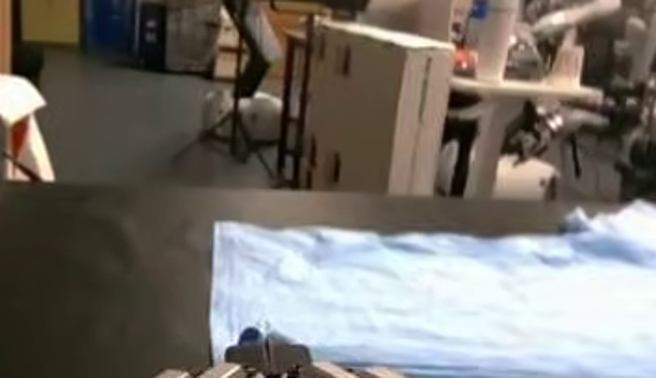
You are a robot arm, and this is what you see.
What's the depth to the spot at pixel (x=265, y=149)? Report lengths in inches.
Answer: 144.9 inches
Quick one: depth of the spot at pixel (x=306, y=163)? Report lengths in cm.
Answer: 198.7 centimeters
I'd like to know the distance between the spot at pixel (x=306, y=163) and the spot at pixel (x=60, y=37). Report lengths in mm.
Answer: 6210 millimeters
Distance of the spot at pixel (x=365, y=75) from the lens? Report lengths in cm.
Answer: 149.8 centimeters
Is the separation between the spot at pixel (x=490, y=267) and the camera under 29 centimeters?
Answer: No
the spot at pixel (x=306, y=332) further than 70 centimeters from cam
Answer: No
